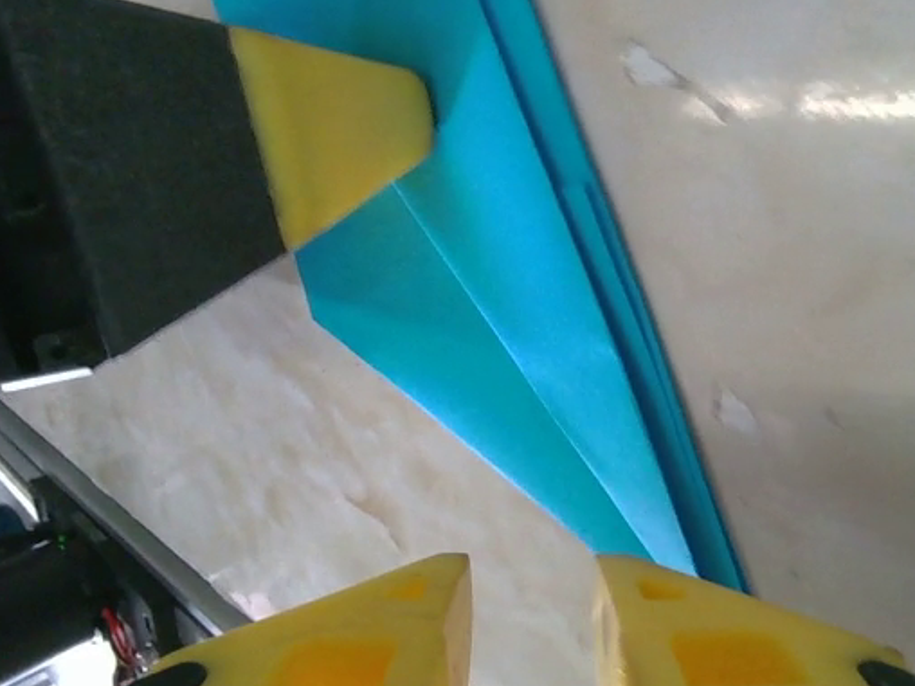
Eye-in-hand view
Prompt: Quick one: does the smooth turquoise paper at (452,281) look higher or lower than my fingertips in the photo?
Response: Higher

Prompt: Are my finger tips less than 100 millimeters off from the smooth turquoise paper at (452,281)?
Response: Yes

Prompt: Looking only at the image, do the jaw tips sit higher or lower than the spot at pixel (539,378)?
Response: Lower

